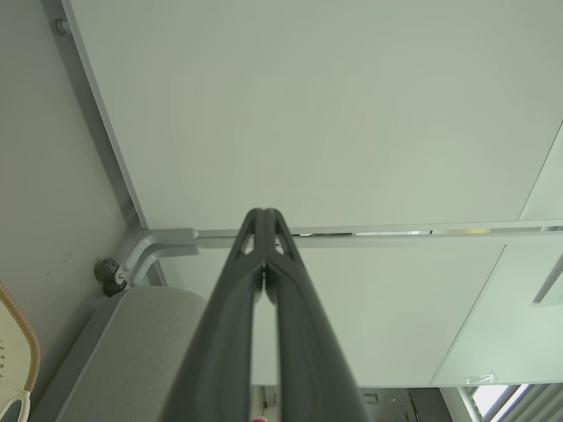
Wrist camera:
Query: What distance separates the spot at pixel <270, 73> from the camera?
Result: 644mm
Query: Tell me if the spot at pixel <495, 84> is nearer to the camera than 400mm.
Result: no
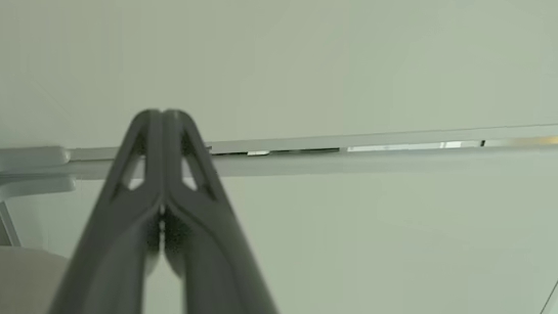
Query: What distance separates the spot at pixel <284, 199> from the camera?
Result: 1014mm
Query: Tell me if the spot at pixel <473, 130> is nearer to the camera than 460mm.
Result: no
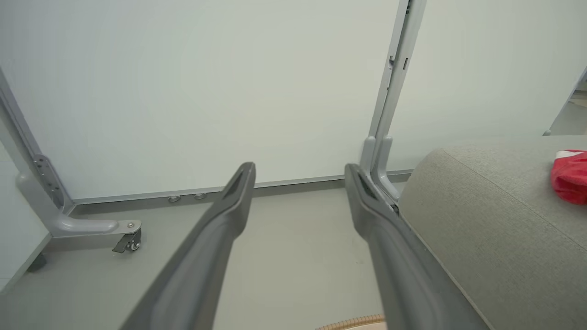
Query: What distance separates the spot at pixel <73, 276> from the camera?
Result: 530mm
Query: Tell me if the spot at pixel <261, 228> is nearer to the camera than 1500mm.
Result: yes
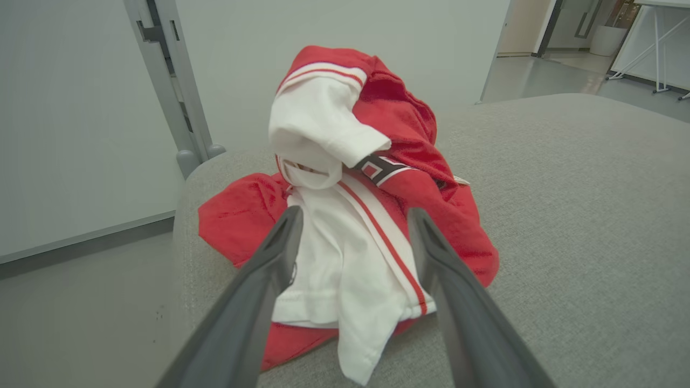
Query: What distance separates the spot at pixel <139, 179> from the camera?
Result: 613mm
Query: Tell me if the spot at pixel <250, 302> is nearer to the camera than 30mm.
Result: no
